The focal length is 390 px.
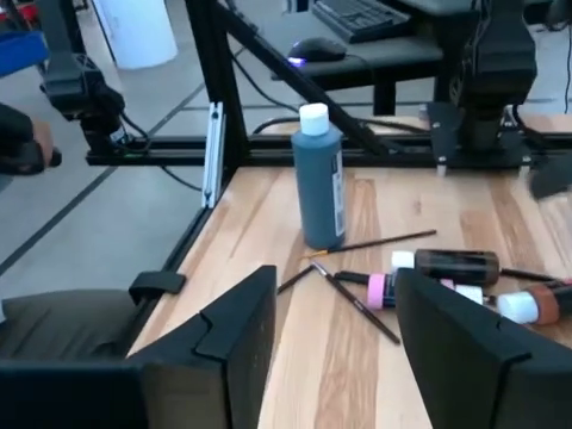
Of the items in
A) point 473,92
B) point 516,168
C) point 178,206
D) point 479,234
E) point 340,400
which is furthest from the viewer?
point 178,206

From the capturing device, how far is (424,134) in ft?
1.923

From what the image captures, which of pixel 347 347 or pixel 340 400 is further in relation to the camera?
pixel 347 347

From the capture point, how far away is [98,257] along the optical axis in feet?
5.876

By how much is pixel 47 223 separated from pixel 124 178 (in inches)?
19.19

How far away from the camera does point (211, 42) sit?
50.8cm

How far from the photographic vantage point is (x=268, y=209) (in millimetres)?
523

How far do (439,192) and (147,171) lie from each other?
218.0cm

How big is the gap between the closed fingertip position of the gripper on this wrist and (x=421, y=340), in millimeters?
29

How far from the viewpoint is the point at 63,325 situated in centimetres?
64.9

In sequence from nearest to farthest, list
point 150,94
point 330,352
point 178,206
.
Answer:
point 330,352, point 178,206, point 150,94

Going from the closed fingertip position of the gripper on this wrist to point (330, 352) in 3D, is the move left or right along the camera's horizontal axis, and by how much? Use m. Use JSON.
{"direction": "right", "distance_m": 0.025}

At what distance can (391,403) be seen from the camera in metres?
0.298

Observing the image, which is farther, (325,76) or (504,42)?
(325,76)

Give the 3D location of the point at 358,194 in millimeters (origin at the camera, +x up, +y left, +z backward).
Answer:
(27, -98, -525)

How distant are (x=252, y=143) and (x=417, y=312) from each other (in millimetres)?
575

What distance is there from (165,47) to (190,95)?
1.067 metres

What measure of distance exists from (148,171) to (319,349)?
226.6 cm

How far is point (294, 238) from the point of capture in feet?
1.538

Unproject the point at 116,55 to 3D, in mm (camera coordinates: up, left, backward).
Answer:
(1617, 1724, -3990)

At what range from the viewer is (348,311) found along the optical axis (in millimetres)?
373

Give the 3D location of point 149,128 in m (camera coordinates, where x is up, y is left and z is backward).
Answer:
(0.637, 1.004, -2.894)

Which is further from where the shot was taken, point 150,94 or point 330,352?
point 150,94

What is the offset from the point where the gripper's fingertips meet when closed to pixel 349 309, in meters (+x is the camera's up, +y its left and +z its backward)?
(-0.073, -0.048, -0.267)

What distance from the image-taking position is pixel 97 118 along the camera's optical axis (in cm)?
63.8

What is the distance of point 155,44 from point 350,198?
13.352 ft

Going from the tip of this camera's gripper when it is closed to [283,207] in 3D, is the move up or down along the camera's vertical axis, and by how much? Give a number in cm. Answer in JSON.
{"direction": "up", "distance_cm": 2.8}
